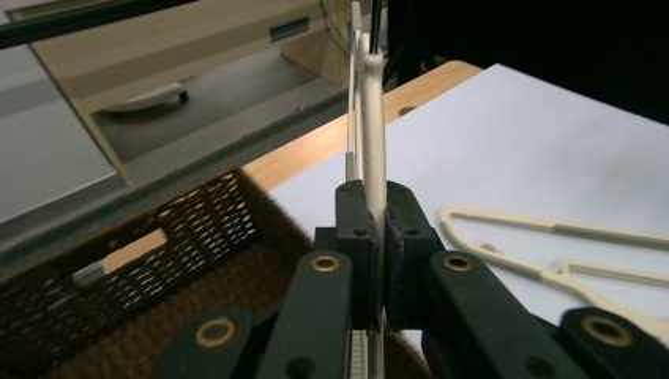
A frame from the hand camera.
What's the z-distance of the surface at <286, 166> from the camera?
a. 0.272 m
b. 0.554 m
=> b
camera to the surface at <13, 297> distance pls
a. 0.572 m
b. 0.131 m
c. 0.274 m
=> c
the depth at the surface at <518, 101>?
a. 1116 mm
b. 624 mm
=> b
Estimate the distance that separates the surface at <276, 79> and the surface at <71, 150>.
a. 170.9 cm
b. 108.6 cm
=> b
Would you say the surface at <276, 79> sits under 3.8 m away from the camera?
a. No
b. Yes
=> b
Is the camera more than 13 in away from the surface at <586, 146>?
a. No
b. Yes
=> b
